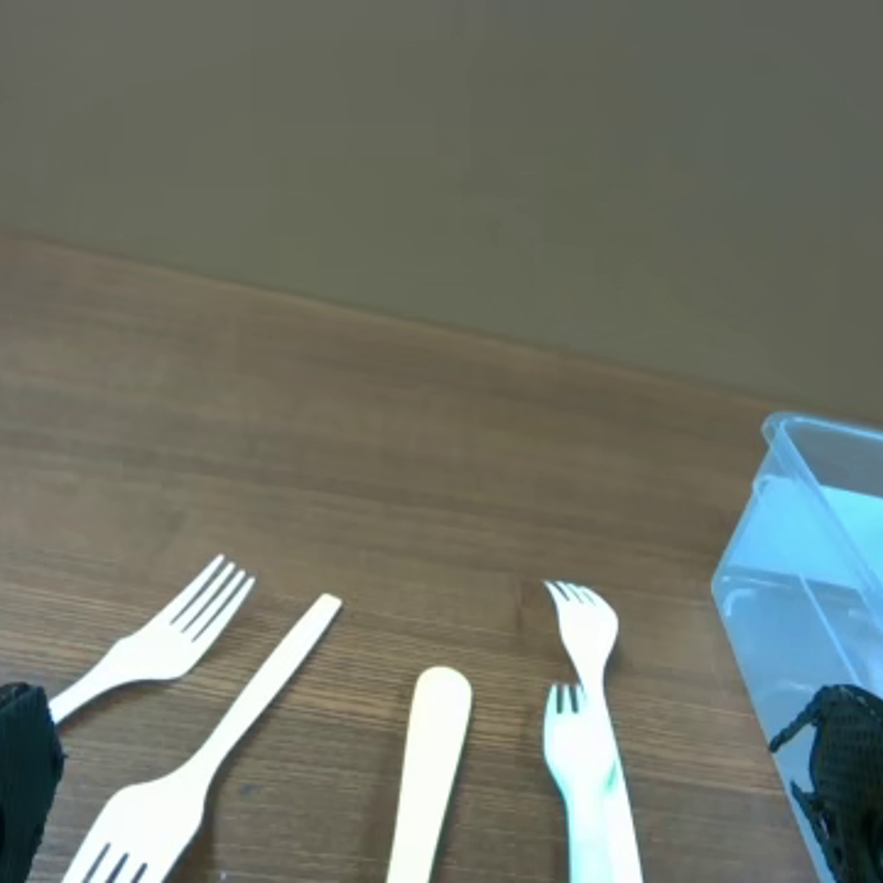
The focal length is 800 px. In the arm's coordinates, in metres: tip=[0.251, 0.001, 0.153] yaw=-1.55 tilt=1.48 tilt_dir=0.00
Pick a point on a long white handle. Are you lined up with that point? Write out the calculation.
Long white handle: pixel (285, 658)
Spot straight below the gripper: below the picture
Error right in the picture ≈ -0.023 m
Error up in the picture ≈ 0.159 m
Picture right, in the arm's axes = (cos(yaw), sin(yaw)) = (cos(-1.55), sin(-1.55)) = (0.021, -1.000)
Picture up, in the arm's axes = (-sin(yaw), cos(yaw)) = (1.000, 0.021)
Move = error right × picture right + error up × picture up = -0.023 × (0.021, -1.000) + 0.159 × (1.000, 0.021) = (0.159, 0.026) m
New position = tip + move = (0.251, 0.001) + (0.159, 0.026) = (0.410, 0.027) m
Length of the move = √(0.159² + 0.026²) = 0.161 m
Lined up (within 0.02 m)? 0.161 ≥ 0.02, so no
